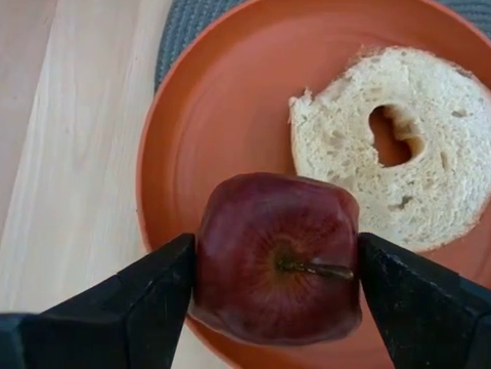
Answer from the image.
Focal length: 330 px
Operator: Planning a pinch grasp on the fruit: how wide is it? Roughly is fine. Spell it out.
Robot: Four centimetres.
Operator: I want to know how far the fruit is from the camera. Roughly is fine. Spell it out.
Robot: Nine centimetres.
